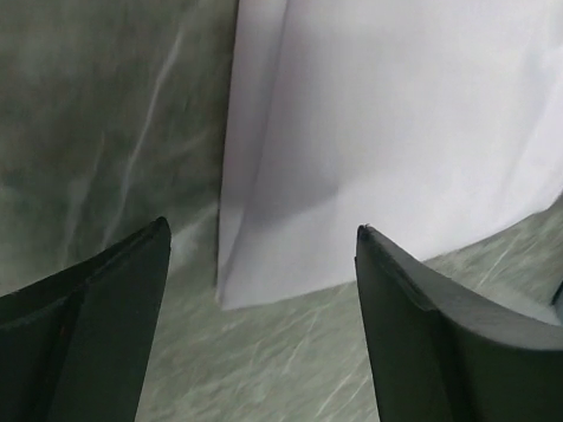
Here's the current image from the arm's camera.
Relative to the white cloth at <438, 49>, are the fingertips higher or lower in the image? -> lower
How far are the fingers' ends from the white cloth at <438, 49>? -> 8.8 cm
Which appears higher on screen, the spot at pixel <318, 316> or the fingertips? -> the fingertips
